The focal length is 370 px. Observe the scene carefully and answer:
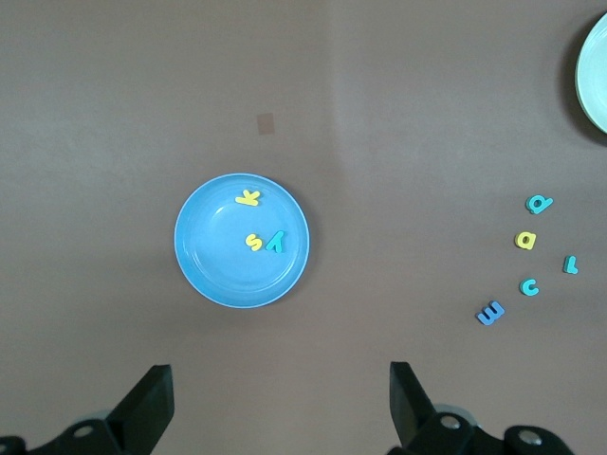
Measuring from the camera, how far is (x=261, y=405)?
58.9 cm

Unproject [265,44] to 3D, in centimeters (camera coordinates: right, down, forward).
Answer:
(-5.9, -27.0, 52.5)

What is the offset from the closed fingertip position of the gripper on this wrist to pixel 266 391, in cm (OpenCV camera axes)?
(-5.3, 19.4, 42.1)

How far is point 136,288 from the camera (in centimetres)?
57.4

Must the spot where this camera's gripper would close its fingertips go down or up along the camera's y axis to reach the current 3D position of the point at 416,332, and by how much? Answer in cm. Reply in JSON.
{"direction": "down", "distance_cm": 9.3}

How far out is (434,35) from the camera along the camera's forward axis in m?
0.52

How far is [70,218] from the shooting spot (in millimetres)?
564

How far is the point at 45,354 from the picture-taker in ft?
1.94

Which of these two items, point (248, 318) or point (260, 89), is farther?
point (248, 318)

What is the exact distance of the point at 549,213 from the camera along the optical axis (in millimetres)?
538

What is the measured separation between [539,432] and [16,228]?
701 millimetres

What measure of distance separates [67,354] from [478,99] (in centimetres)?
74.6

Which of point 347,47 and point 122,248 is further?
point 122,248

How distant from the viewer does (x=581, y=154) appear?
1.730 feet

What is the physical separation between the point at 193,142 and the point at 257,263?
20.5 centimetres

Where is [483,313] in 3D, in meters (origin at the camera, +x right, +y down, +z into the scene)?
(0.269, 0.124, 0.556)

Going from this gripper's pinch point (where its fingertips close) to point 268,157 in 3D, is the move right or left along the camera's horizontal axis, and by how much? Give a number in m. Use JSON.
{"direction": "left", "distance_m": 0.045}

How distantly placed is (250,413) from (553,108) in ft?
2.14

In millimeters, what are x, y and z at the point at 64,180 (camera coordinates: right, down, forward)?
(-371, -78, 558)

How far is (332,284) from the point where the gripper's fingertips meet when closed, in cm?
40.1

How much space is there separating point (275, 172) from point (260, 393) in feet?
1.15

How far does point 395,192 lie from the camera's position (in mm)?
543

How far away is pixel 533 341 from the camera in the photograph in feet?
1.84

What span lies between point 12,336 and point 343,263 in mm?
547
